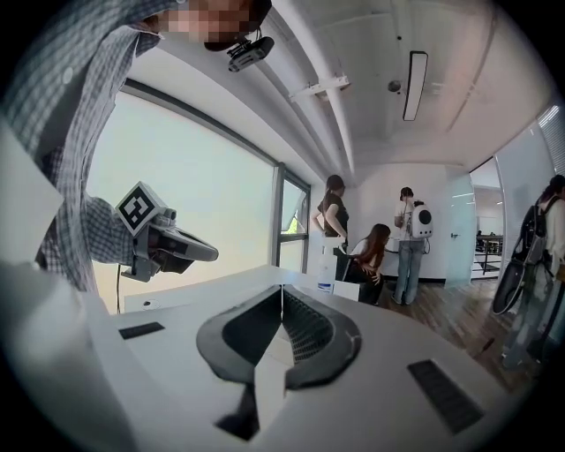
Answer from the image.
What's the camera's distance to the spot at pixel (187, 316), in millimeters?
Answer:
Roughly 290 mm
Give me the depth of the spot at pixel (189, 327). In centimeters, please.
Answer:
Roughly 25.1 cm
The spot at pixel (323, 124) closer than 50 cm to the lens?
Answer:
No
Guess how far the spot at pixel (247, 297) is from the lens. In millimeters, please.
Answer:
Roughly 465 mm
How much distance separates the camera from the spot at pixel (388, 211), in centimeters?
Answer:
Roughly 245.4 cm
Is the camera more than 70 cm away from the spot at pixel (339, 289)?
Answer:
No
